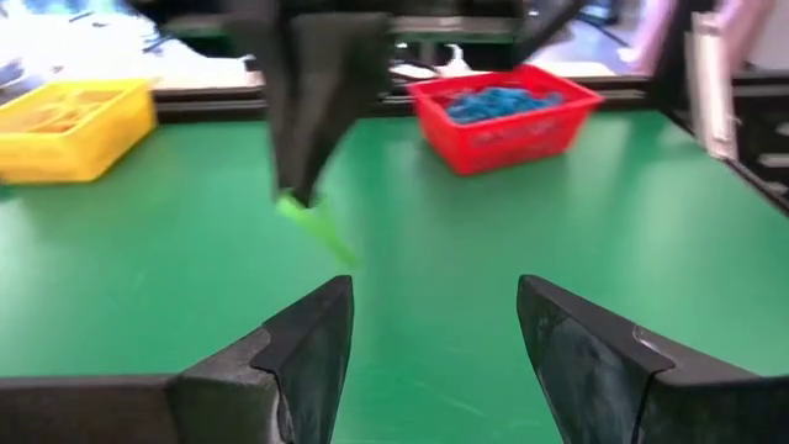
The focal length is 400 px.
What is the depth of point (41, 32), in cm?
357.2
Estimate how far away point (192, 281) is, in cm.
28.1
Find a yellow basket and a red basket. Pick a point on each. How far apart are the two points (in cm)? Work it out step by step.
Yellow basket: at (72, 133), depth ≈ 35.4 cm
Red basket: at (499, 142), depth ≈ 35.5 cm
Offset across the image ≈ 38.3 cm
Depth offset = 35.5 − 35.4 = 0.1 cm
Straight-line distance = √(offset across the image² + depth offset²) = √(38.3² + 0.1²) = 38.3 cm
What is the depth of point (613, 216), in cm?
32.0
